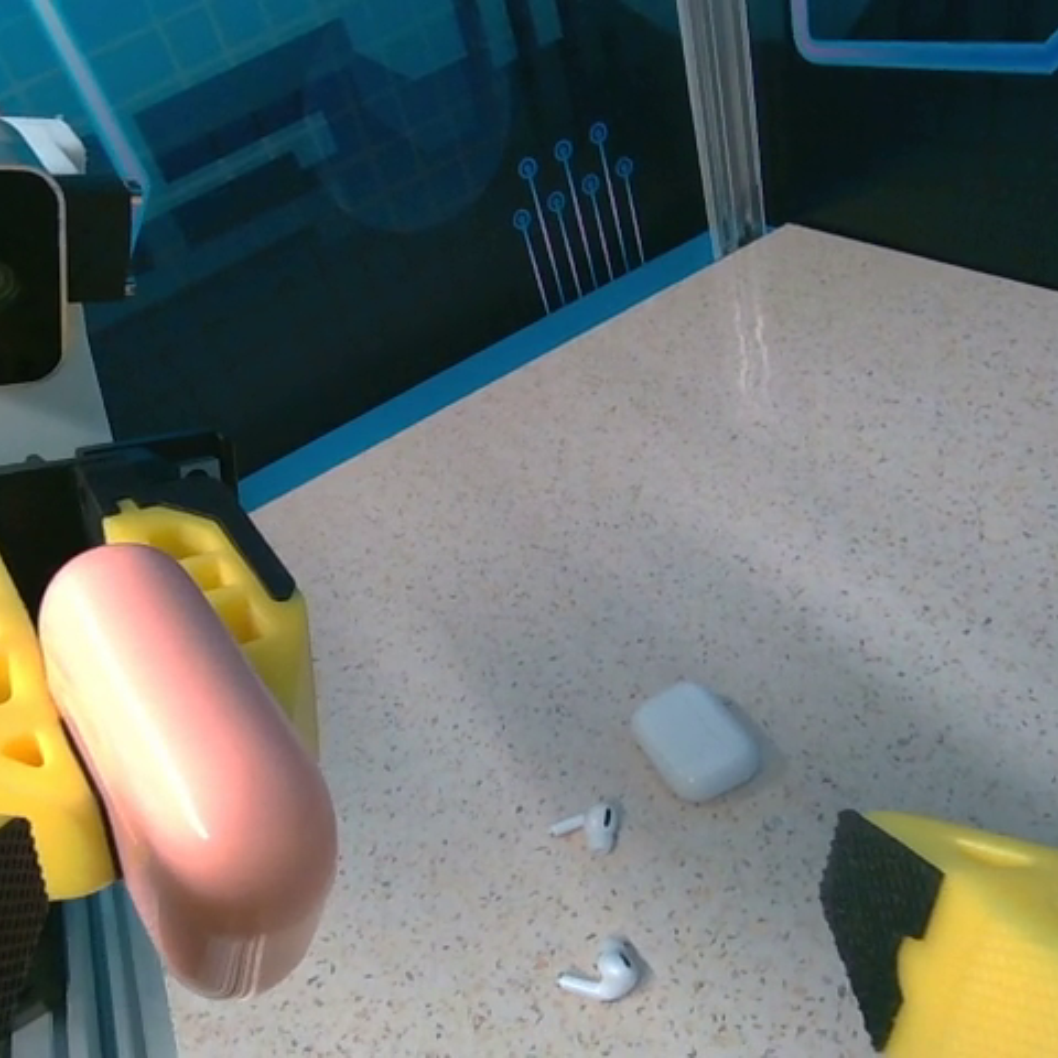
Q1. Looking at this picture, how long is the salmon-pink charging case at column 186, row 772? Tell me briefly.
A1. around 0.060 metres

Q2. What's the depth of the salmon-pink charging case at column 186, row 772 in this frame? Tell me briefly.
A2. About 0.097 metres.

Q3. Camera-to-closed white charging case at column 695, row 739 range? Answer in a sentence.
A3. It's 0.402 metres away.

